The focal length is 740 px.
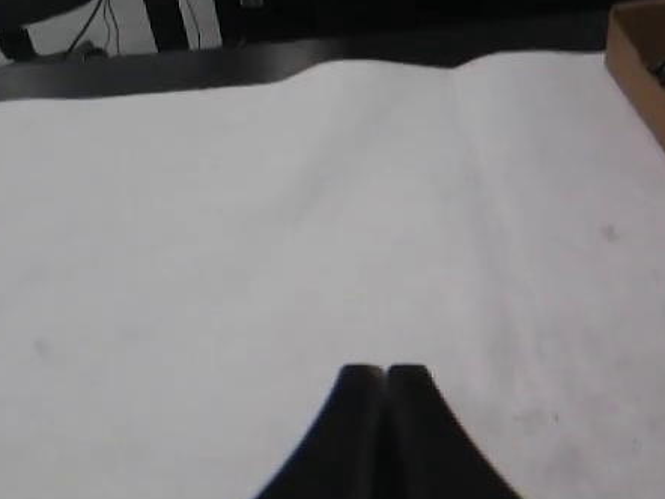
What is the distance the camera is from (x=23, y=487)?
0.277 metres

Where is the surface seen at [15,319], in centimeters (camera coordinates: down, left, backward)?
(3.1, 14.2, -34.6)

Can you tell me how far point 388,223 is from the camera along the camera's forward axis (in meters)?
0.372

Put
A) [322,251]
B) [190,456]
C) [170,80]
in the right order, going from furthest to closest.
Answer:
[170,80]
[322,251]
[190,456]

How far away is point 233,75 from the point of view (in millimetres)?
525

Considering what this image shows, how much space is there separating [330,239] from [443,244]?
5.6cm

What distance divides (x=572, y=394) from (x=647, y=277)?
7.8cm

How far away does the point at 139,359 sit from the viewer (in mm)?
318

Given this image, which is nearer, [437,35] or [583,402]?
[583,402]

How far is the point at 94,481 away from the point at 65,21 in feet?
6.810

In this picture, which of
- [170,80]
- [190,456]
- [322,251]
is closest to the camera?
[190,456]

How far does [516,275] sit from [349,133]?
154 mm

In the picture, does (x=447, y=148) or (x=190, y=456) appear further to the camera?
(x=447, y=148)

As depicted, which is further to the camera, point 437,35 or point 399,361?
point 437,35

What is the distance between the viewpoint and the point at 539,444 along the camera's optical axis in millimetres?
268

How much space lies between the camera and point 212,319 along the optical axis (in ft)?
1.092

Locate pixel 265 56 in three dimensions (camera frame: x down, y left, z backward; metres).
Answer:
(-0.143, 0.049, -0.545)

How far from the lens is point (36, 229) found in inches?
15.68

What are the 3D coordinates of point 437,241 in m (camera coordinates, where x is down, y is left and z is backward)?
(-0.004, -0.051, -0.359)

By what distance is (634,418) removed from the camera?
0.892ft

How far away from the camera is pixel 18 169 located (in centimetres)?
44.7

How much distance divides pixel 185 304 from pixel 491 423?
14.7 cm

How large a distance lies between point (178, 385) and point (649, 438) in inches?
7.07
